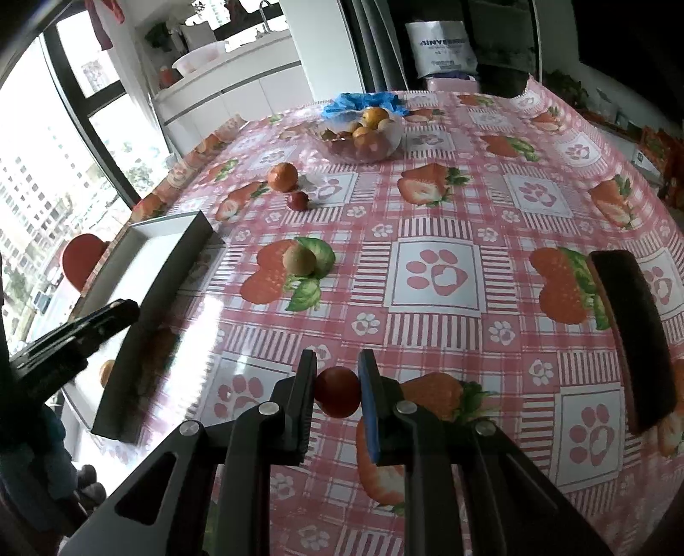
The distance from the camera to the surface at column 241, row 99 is 121 centimetres.
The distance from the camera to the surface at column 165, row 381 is 20 centimetres.
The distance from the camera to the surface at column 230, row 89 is 115 centimetres.
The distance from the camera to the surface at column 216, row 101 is 121 centimetres.
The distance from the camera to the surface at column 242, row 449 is 5 centimetres.
